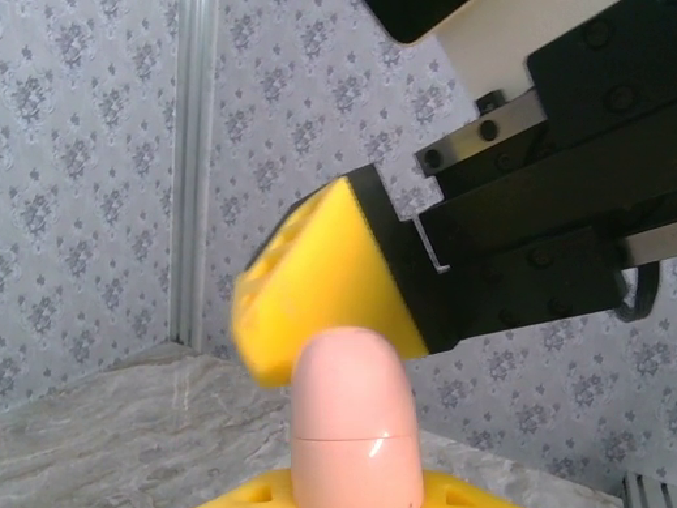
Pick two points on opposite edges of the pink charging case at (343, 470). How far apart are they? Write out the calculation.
Real span ≈ 1.9 cm
Opposite edges: (291, 476), (421, 463)
Apparent span = √((421 - 291)² + (476 - 463)²) = 131 px
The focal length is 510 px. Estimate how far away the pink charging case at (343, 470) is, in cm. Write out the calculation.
Distance = focal length × real span / apparent span = 510 × 1.9 / 131 = 7.4 cm
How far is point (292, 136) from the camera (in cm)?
75.2
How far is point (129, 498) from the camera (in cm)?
51.3
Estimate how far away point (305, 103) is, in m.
0.731
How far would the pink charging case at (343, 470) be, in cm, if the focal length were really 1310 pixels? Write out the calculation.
Distance = focal length × real span / apparent span = 1310 × 1.9 / 131 = 19.0 cm
